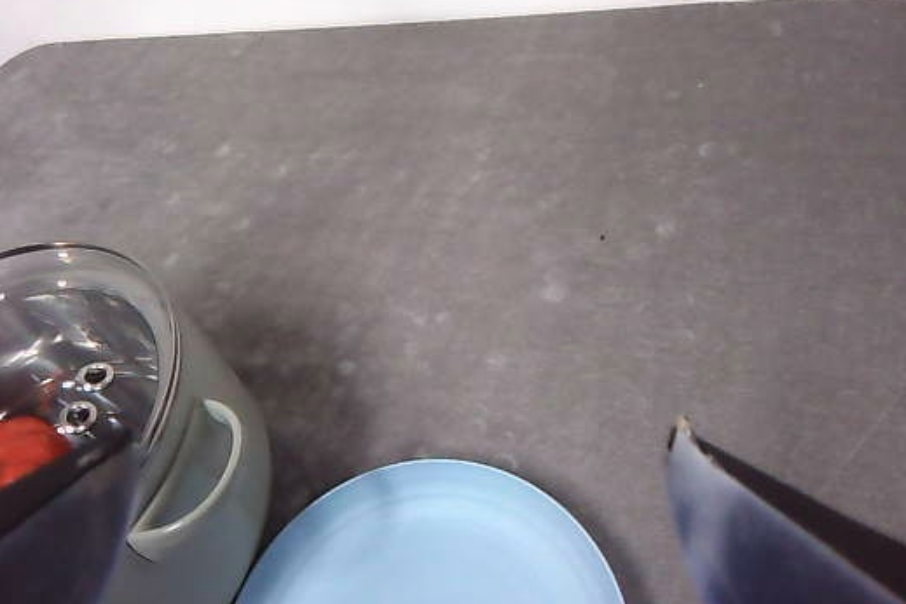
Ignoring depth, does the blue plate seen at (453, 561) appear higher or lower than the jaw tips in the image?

lower

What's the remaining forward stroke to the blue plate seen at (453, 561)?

22.1cm

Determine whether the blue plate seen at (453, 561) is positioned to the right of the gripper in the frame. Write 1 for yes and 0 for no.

1

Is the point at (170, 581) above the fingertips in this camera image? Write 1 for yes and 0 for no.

0

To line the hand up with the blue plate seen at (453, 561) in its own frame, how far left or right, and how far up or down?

2.7cm to the right; 20.9cm down

